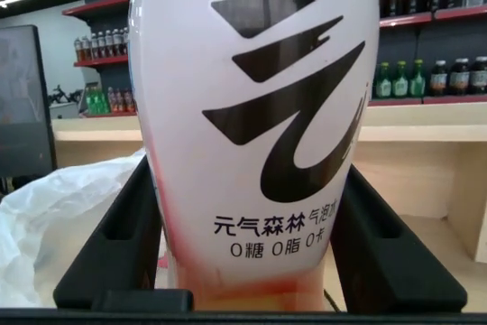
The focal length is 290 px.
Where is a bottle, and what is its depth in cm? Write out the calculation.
Location: (479, 69)
Edge pixels: (478, 93), (481, 56)
Apparent size = √((481 − 478)² + (93 − 56)²) = 37 px
Actual size ≈ 18.2 cm
Distance = focal length × actual size ÷ apparent size = 290 × 18.2 ÷ 37 = 142.6 cm
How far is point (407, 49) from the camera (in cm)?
168.8
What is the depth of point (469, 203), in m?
0.380
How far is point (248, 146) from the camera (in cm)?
6.4
